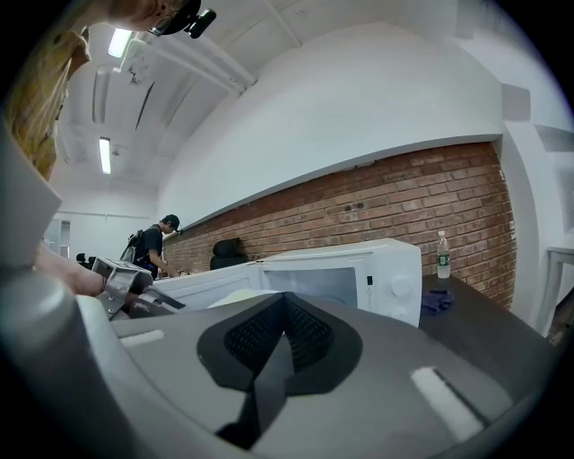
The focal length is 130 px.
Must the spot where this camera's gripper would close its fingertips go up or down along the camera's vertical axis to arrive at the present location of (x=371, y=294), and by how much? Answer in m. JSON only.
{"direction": "down", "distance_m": 0.103}

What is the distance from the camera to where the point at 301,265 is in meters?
0.360

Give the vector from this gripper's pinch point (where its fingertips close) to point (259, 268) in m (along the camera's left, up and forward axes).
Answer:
(0.083, -0.078, 0.315)

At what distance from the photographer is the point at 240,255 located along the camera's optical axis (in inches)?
43.87

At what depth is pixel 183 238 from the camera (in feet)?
6.765

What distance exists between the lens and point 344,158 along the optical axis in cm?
64.2

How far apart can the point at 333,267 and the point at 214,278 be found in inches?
11.61

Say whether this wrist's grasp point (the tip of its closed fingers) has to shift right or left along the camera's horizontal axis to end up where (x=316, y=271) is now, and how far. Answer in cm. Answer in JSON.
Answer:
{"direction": "right", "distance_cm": 14.2}

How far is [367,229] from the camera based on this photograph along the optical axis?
0.700 metres

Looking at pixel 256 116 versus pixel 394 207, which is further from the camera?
pixel 256 116

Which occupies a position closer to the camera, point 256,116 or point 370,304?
point 370,304

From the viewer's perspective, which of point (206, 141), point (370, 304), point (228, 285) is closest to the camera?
point (370, 304)

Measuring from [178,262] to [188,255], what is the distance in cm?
67.5

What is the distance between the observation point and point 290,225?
37.71 inches

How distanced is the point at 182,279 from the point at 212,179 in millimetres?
1352

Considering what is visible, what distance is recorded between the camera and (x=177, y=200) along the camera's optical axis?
1944 mm

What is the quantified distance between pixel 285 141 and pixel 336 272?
34.04 inches

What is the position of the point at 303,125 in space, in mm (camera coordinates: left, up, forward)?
(-105, 675, 762)

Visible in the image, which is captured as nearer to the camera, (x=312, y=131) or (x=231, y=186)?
(x=312, y=131)

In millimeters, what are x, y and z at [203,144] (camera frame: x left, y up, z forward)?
(1153, 1136, 1508)

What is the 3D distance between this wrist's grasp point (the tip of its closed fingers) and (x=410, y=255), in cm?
26.5

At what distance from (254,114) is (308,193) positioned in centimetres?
92.9

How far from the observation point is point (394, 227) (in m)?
0.625

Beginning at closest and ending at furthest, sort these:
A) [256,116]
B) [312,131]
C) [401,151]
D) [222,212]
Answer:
[401,151]
[312,131]
[256,116]
[222,212]

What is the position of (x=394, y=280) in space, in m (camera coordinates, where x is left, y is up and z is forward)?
(-0.212, -0.104, 0.219)

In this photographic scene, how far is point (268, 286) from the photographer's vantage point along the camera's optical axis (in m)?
0.436

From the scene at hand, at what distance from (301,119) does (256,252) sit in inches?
41.79
